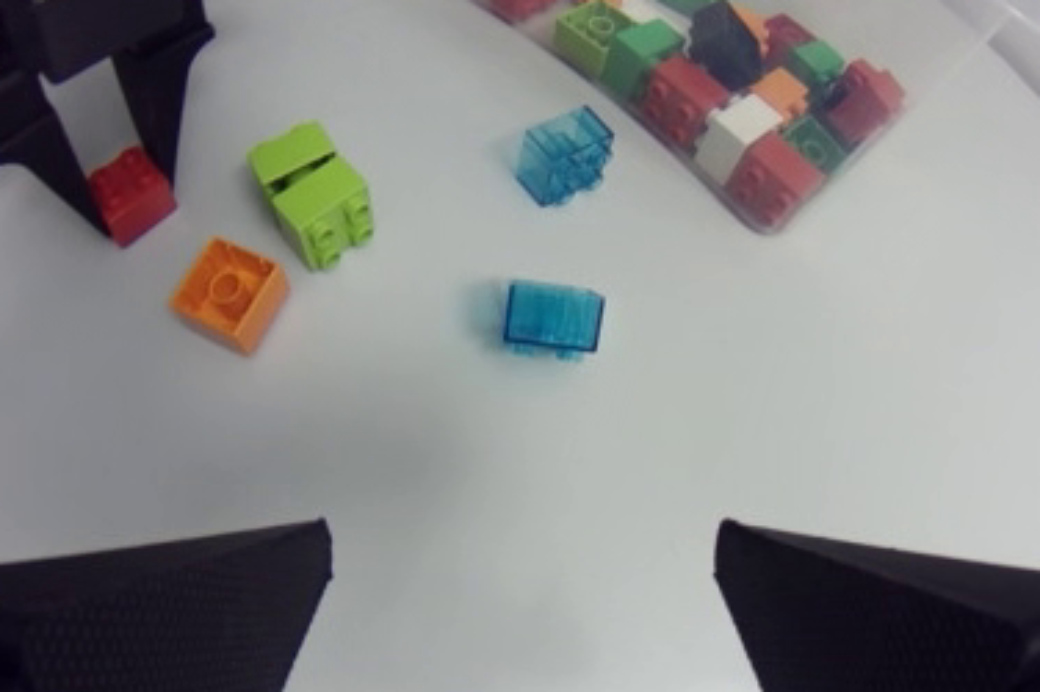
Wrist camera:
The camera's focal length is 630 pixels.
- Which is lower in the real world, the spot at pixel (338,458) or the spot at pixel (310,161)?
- the spot at pixel (338,458)
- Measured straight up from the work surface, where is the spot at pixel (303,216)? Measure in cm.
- 3.1 cm
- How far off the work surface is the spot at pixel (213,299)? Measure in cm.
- 1.9 cm
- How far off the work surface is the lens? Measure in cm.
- 21.3 cm
